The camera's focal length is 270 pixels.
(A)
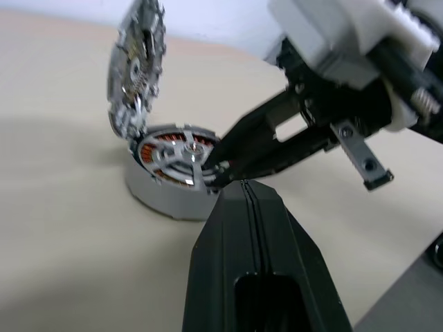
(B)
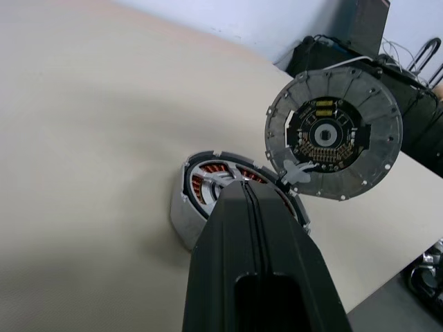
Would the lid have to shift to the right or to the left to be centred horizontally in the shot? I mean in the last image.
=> Left
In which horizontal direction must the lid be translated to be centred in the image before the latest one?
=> Right
